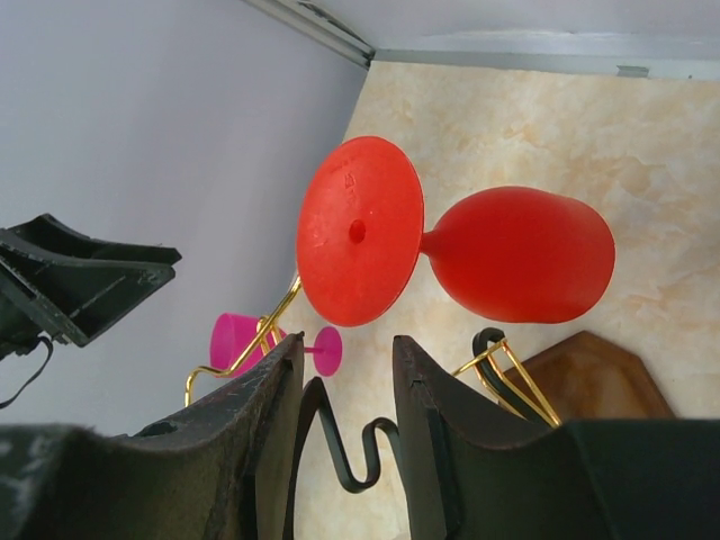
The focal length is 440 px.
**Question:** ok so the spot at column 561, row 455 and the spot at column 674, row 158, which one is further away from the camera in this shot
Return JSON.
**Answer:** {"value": "spot at column 674, row 158"}

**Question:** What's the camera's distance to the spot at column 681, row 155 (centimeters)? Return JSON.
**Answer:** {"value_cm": 33.8}

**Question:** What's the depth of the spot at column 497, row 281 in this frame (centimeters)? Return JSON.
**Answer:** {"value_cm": 21.2}

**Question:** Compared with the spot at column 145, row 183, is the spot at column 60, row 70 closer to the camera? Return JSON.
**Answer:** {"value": true}

